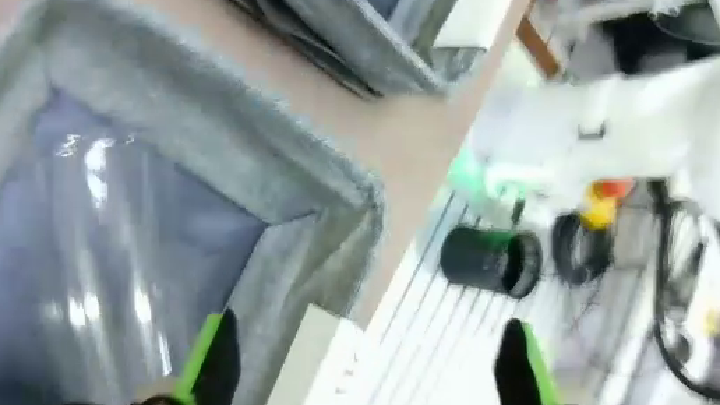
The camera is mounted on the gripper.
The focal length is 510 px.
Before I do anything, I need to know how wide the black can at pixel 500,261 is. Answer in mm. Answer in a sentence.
The black can at pixel 500,261 is roughly 71 mm across.
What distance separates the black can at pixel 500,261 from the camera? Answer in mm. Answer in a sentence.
The black can at pixel 500,261 sits 571 mm from the camera.
